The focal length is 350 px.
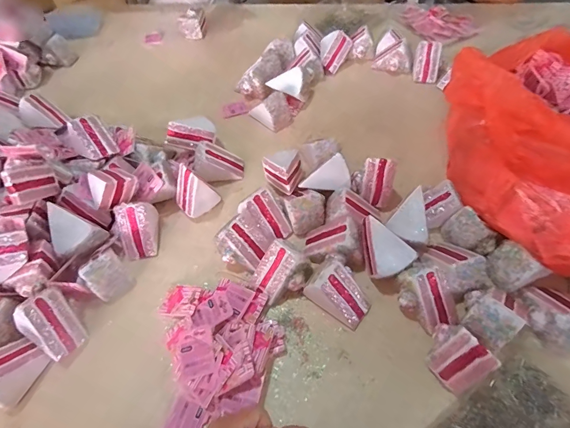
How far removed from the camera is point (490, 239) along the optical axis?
0.515 metres

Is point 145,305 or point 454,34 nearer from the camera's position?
point 145,305

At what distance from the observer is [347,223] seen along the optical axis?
523 millimetres

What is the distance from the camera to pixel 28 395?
47.7 cm

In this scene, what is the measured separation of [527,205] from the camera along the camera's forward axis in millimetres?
476

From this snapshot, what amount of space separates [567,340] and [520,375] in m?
0.072

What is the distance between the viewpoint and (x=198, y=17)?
39.12 inches

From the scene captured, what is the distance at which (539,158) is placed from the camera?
0.493 metres

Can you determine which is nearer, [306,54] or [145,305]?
[145,305]

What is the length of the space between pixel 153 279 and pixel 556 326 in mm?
569

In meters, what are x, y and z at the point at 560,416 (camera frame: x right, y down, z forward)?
(0.330, 0.242, 0.415)

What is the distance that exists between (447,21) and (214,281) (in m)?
0.956

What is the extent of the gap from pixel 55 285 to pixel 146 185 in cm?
20.3

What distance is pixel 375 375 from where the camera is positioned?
45.6 cm

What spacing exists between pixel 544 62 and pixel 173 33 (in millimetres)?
925

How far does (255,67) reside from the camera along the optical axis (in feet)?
2.624

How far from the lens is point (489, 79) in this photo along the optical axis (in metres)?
0.576

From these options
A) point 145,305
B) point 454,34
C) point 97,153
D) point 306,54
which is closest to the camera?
point 145,305

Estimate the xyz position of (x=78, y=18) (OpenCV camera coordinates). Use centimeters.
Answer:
(-63.3, -59.9, 106.4)

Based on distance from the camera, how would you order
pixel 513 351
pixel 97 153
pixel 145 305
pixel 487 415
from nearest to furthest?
pixel 487 415 < pixel 513 351 < pixel 145 305 < pixel 97 153

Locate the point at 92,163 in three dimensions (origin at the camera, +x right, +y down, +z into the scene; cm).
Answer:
(-34.0, -8.9, 61.2)

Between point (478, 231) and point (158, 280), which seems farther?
point (158, 280)

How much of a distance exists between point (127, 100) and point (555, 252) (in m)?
1.015
